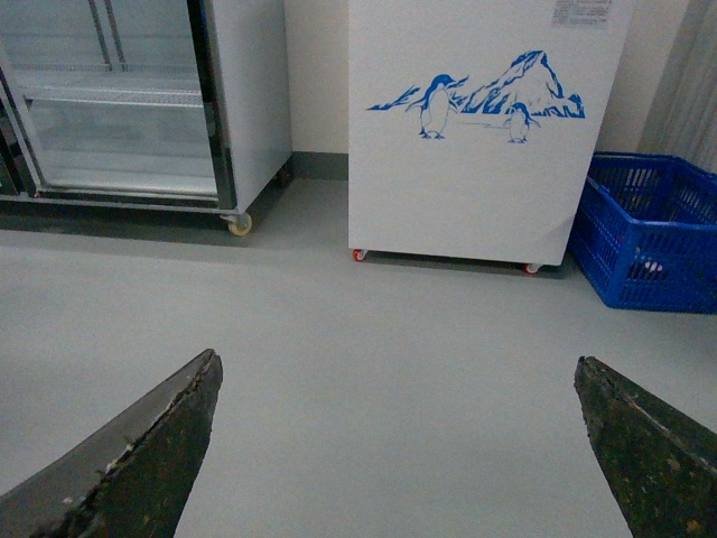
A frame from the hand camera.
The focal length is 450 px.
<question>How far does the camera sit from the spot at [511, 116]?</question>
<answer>86.1cm</answer>
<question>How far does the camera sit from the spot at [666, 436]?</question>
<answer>7.4cm</answer>
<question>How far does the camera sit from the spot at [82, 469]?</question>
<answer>6.4cm</answer>
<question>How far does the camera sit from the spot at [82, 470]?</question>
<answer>6.4cm</answer>
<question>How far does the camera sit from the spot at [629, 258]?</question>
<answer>89.4cm</answer>
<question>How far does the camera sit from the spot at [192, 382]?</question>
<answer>8.5cm</answer>
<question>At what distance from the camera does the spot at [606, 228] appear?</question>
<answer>95.0cm</answer>
